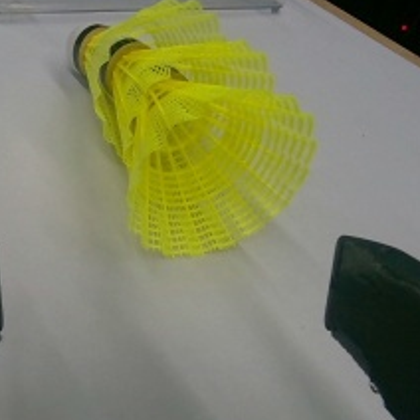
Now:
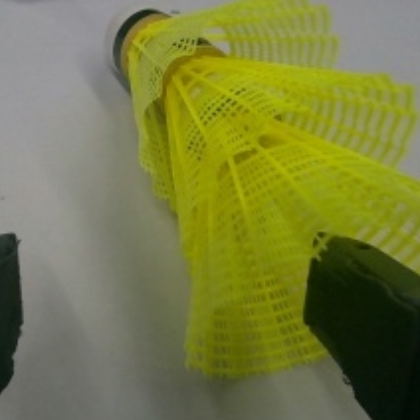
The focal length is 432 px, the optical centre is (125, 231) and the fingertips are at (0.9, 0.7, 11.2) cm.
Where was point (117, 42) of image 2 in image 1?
[75, 48]
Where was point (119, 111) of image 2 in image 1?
[80, 103]
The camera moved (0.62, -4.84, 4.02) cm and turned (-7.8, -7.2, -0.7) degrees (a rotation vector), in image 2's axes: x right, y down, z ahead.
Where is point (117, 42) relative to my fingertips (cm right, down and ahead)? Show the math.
Same point in image 1: (75, 48)
Lens distortion: small
Corrected for the turn = (75, 48) rotated by (7.8, 7.2, 0.7) degrees = (131, -25)
Parallax in y = -25 - 42 = -67 px
Pixels from centre = -25 - 231 = -256 px
Depth = (focal length * move down - pixels from centre * move ahead) / parallax = (432 * (-4.84) - (-256) * 4.02) / (-67) = (-2090.88 - (-1029.12)) / (-67) = -1061.76 / (-67) = 15.8 cm
Right of the camera = (x - centre x) * depth / focal length = (117 - 125) * 15.8 / 432 = -0.3 cm
Down from the camera = (y - centre y) * depth / focal length = (42 - 231) * 15.8 / 432 = -6.9 cm
Offset = (right, down, depth) - fingertips = (-0.3, -6.9, 15.8) - (0.9, 0.7, 11.2) = (-1.2, -7.6, 4.6) cm
Between the fingers? no
